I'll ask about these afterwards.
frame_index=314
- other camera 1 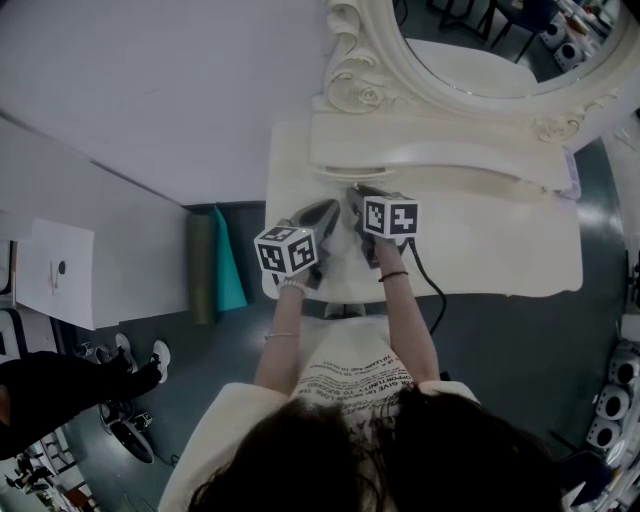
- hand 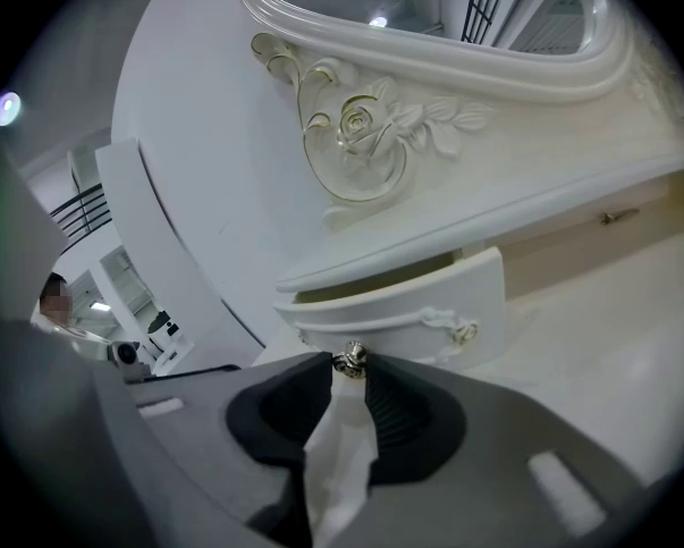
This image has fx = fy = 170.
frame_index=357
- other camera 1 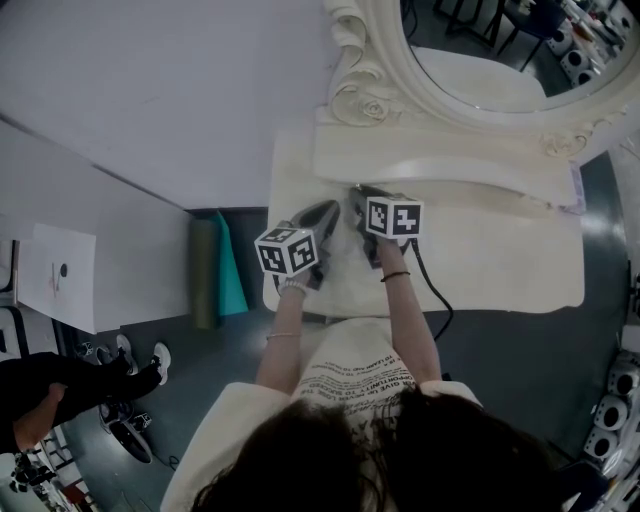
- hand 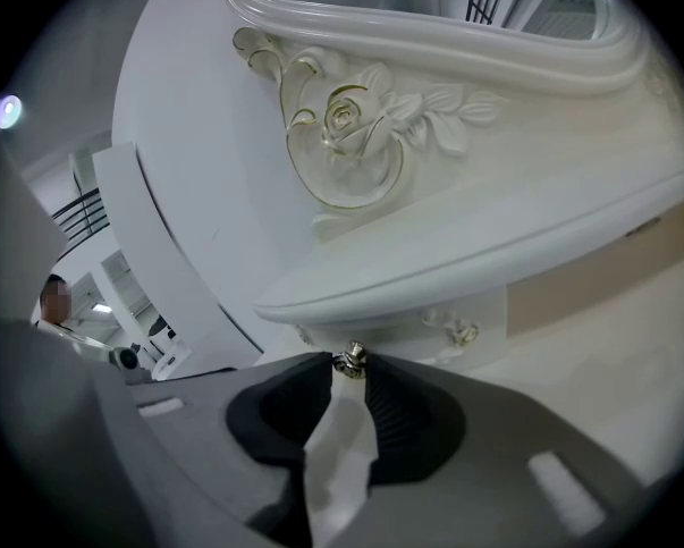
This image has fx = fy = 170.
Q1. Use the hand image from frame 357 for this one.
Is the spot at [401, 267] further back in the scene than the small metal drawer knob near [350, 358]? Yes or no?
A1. No

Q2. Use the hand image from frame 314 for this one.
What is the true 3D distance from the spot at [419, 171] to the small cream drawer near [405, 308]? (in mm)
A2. 156

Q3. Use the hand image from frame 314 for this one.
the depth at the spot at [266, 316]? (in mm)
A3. 636

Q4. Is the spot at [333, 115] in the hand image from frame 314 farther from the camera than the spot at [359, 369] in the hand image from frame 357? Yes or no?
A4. Yes

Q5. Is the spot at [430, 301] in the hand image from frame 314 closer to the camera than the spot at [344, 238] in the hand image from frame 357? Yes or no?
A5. Yes

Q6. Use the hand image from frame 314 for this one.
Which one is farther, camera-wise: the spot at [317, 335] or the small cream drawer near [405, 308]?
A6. spot at [317, 335]

